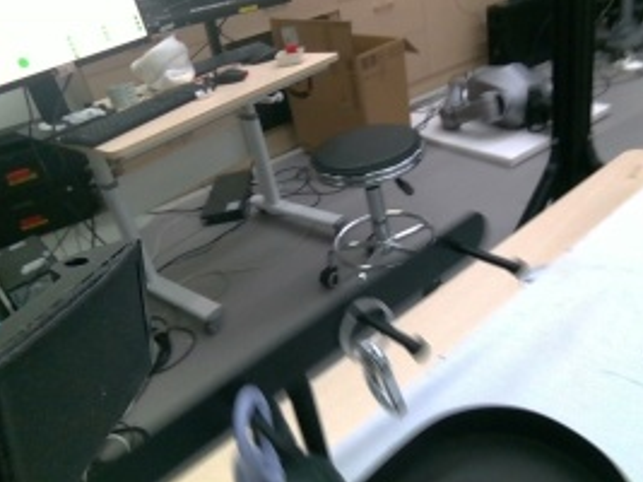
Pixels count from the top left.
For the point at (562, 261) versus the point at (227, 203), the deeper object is the point at (227, 203).
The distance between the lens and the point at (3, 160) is 239.7 centimeters.
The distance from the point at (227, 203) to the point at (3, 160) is 102.6 centimeters.
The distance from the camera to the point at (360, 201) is 221.9 centimeters.
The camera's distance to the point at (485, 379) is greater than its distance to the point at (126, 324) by 33.5 centimeters.
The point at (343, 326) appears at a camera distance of 23.4 centimeters.
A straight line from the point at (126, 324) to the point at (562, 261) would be 52.3 centimeters long.
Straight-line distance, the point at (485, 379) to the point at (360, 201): 181.8 centimeters.
